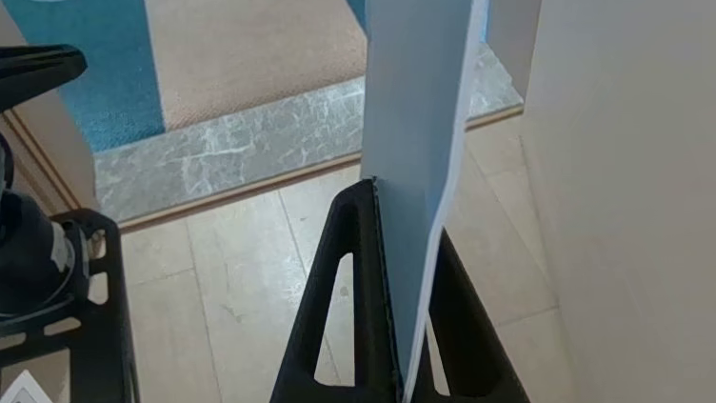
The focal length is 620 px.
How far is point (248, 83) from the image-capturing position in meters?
1.45

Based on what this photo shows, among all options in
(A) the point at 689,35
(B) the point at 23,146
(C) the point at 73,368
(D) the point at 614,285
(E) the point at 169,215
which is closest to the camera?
(C) the point at 73,368

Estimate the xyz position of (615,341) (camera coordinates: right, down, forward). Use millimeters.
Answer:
(315, 173, 765)

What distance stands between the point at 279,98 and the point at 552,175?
65.3cm

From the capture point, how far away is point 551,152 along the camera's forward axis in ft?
3.40

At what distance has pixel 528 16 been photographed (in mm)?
1168

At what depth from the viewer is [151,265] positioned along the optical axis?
116.1 centimetres

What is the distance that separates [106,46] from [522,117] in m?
1.07

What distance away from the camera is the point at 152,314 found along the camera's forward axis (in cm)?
109.4

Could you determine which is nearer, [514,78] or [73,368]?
[73,368]

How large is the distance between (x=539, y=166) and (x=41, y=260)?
890 millimetres

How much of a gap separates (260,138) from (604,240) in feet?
2.52

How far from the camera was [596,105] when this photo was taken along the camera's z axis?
799 mm

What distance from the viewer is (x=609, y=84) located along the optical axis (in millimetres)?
750

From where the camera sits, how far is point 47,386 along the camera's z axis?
1.452 feet

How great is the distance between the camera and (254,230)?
1.19 meters

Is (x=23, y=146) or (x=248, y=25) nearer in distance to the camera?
(x=23, y=146)

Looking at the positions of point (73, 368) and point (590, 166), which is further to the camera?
point (590, 166)

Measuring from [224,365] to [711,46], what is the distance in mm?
825

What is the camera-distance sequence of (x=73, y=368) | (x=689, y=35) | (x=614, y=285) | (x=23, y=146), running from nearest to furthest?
(x=73, y=368), (x=689, y=35), (x=614, y=285), (x=23, y=146)

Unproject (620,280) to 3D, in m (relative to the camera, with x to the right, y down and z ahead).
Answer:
(0.310, 0.095, 0.743)

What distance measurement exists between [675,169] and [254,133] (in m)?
0.92

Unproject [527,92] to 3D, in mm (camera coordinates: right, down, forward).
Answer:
(317, -204, 1199)
